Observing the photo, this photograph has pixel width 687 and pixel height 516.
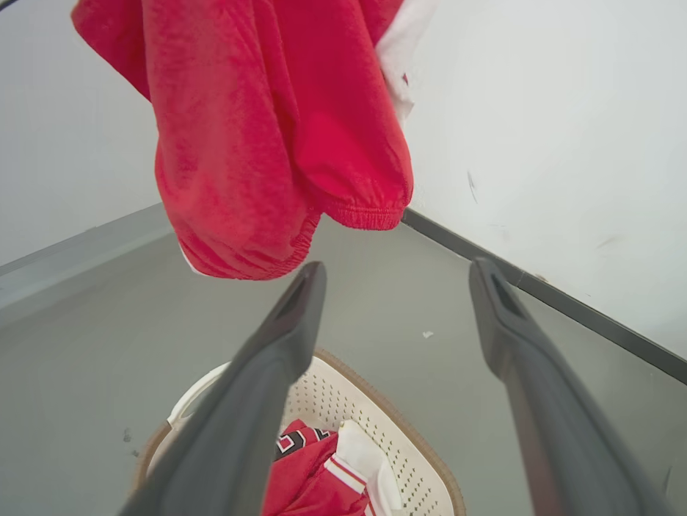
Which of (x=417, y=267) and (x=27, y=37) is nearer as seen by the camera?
(x=27, y=37)

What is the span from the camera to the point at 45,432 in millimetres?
536

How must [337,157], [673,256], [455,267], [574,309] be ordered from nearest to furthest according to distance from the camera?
[337,157], [673,256], [574,309], [455,267]

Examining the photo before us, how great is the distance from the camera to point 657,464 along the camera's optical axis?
1.523ft

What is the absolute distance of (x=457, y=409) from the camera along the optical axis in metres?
0.54

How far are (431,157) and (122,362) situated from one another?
66.0cm

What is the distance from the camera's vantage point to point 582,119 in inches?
19.45

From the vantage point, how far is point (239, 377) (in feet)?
0.24

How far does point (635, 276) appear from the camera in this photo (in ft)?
1.77

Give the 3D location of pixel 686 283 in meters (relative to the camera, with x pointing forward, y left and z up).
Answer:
(0.490, -0.517, -0.039)

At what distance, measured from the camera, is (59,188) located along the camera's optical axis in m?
0.63

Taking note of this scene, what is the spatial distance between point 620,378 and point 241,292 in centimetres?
69.7

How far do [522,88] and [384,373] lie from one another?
1.644 feet

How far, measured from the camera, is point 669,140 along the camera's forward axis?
1.406 feet

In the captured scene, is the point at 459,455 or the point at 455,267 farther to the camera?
the point at 455,267

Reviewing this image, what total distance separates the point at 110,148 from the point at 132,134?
0.04m

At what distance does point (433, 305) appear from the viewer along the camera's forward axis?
2.277 feet

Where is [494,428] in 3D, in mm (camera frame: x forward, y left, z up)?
(520, -225, -254)

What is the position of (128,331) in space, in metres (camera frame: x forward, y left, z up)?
(0.654, 0.368, -0.125)

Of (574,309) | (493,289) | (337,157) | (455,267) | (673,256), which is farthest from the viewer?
(455,267)

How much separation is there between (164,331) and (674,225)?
82.0 centimetres

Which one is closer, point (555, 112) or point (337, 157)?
point (337, 157)

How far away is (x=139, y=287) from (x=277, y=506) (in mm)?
508
